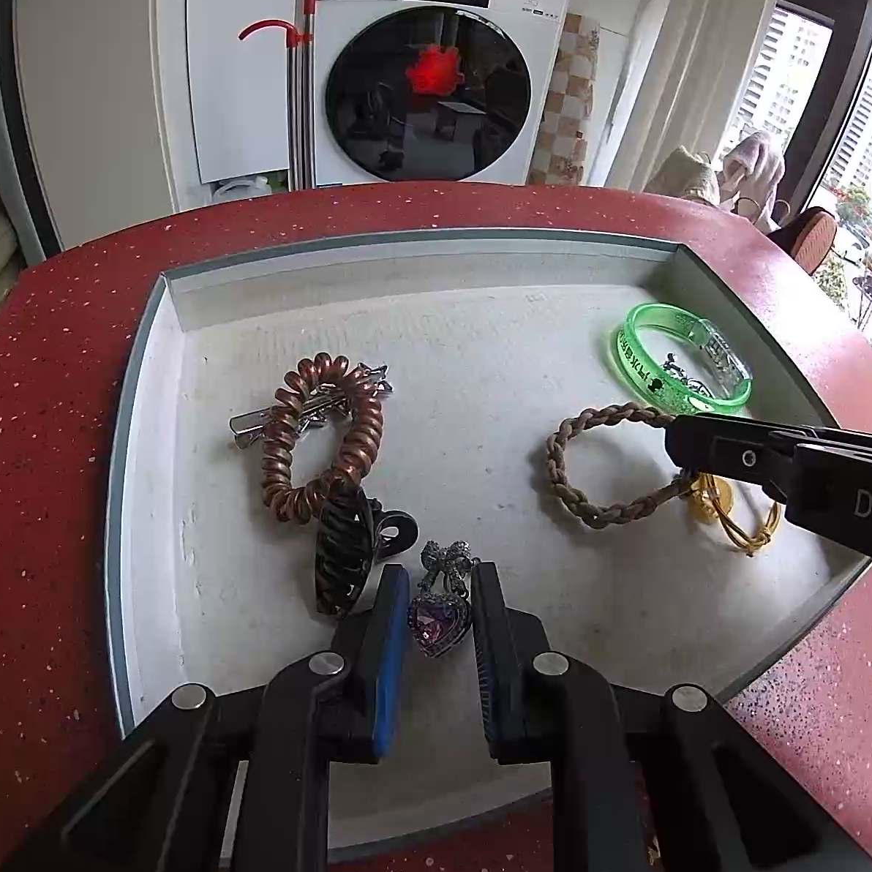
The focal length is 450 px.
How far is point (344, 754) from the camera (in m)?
0.062
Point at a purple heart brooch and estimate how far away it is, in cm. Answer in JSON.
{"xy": [437, 617], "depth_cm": 11.6}
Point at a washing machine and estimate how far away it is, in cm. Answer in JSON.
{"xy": [421, 88], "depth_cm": 77.7}
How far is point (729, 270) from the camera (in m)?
0.305
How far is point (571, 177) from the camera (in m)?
1.108
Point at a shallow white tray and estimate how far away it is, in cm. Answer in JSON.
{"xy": [491, 325], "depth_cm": 20.4}
